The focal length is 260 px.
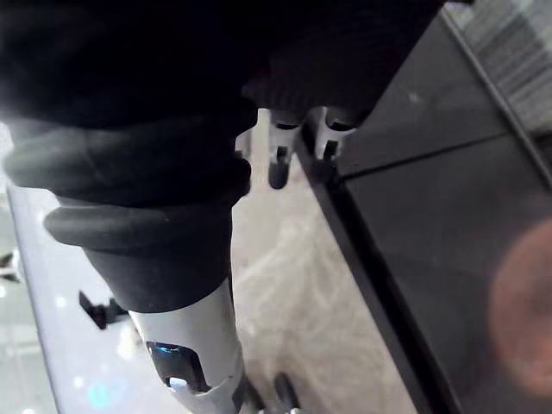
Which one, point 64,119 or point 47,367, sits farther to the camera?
point 47,367

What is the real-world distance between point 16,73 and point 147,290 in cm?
4.4

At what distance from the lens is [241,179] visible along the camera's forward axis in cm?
6.2

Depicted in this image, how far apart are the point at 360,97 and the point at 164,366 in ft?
0.331

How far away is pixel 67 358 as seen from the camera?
543 millimetres

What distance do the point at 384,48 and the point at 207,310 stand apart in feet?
0.271

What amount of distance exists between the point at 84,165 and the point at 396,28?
7.5cm

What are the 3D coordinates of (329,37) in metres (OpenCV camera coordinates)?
(0.014, -0.042, 0.062)

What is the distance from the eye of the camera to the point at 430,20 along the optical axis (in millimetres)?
62

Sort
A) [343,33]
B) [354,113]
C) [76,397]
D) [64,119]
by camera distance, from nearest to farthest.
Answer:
[64,119], [343,33], [354,113], [76,397]

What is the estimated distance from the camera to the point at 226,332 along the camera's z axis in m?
0.074

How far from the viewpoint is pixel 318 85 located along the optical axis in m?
0.080

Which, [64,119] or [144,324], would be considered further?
[144,324]

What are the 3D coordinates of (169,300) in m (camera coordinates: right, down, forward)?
(-0.023, 0.020, 0.061)

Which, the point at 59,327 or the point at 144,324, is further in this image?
the point at 59,327

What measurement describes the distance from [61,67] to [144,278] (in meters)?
0.040

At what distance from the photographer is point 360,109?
0.097 metres

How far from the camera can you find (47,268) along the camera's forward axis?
58.0cm

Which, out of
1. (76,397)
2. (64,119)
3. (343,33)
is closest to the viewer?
(64,119)

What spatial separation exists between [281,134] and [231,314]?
0.101m

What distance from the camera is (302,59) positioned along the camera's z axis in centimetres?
6.6

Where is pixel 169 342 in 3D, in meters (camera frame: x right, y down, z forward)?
(-0.025, 0.031, 0.065)

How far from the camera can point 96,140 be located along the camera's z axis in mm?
43
